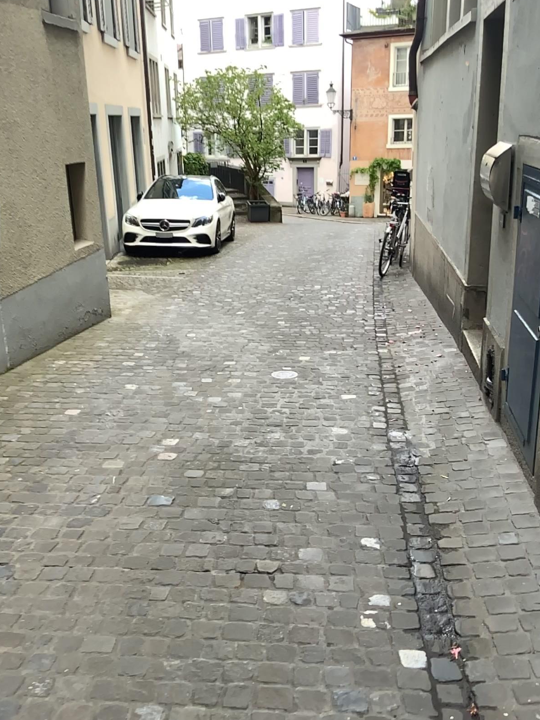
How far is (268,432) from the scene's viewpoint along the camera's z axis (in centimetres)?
406

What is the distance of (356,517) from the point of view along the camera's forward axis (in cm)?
311

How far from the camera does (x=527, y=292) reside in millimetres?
3224

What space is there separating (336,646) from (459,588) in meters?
0.53

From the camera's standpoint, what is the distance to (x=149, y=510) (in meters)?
3.17

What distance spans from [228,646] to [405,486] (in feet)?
4.55

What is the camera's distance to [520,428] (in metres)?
3.35

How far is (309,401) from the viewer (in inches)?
179

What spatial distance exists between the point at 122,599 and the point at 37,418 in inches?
78.8

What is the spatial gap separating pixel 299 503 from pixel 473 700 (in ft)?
4.30

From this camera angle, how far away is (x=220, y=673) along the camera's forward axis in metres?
2.15

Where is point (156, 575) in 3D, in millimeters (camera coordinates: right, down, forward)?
(-422, 798, 2665)

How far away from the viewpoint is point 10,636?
2.31 meters

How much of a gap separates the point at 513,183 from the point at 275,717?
2.55 m

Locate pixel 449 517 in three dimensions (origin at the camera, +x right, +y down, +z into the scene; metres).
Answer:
(0.75, 0.66, 3.04)

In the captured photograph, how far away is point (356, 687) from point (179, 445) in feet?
6.47

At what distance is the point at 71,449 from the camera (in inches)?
151

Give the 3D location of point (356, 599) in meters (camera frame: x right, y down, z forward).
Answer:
(0.30, 0.83, 2.53)
